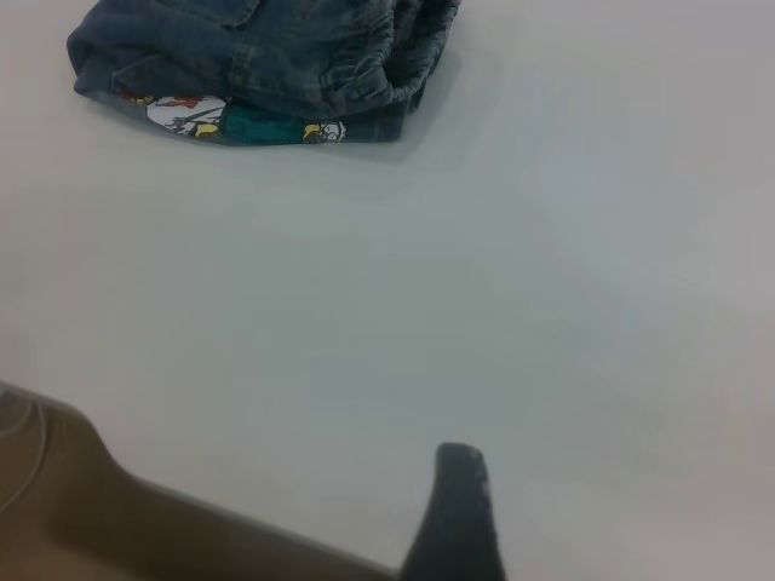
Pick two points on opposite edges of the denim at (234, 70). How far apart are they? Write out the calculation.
Real size ≈ 26.3 cm
Edge pixels: (75, 70), (431, 70)
Size in pixels = 431 - 75 = 356 px
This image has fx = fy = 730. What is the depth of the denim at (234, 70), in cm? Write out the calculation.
Depth = focal length * real size / size in pixels = 730 * 26.3 / 356 = 53.9 cm
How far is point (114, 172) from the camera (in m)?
0.52
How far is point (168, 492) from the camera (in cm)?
39.8
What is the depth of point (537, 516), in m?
0.39
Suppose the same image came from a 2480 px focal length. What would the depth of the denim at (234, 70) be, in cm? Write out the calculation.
Depth = focal length * real size / size in pixels = 2480 * 26.3 / 356 = 183.2 cm
